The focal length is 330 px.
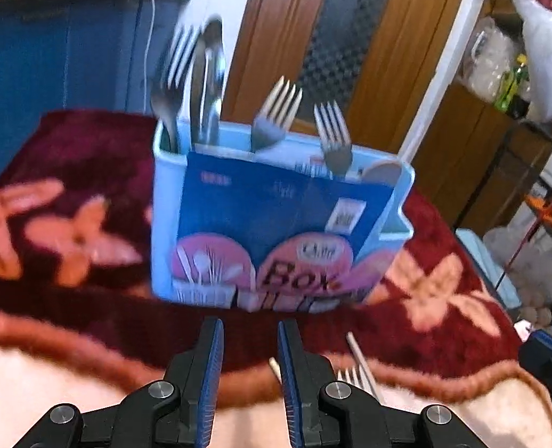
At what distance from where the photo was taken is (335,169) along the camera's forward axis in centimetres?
25.1

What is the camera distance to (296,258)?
0.673 feet

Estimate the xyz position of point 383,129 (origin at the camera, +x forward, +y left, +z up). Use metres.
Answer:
(1.452, -0.511, 0.450)

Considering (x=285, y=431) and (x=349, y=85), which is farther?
(x=349, y=85)

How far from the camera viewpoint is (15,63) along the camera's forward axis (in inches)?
18.16

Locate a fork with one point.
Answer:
[359,381]

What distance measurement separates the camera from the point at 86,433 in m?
0.06

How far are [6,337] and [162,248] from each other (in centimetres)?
12.4

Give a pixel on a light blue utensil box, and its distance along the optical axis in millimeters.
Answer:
[277,218], 185 millimeters

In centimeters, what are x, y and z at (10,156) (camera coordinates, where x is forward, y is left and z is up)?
(55.7, 59.8, 16.6)

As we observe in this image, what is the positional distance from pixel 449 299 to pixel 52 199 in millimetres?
421

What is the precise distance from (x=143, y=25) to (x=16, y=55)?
2.009 ft

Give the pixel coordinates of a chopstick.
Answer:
[275, 370]

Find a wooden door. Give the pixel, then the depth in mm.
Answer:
(362, 0), 1126 mm

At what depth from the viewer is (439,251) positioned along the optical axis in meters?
0.39

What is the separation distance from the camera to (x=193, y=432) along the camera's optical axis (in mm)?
63

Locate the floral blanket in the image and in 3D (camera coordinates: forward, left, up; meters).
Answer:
[58,208], at (0.250, 0.194, 0.017)

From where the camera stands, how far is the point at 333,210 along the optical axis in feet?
0.62

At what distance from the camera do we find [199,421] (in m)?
0.07

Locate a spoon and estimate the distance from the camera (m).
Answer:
(208,80), 0.188 m

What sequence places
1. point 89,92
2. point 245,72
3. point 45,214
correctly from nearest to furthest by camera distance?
point 45,214 < point 89,92 < point 245,72

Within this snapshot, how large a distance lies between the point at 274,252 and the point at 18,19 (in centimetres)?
70.1

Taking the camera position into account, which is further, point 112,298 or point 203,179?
point 112,298
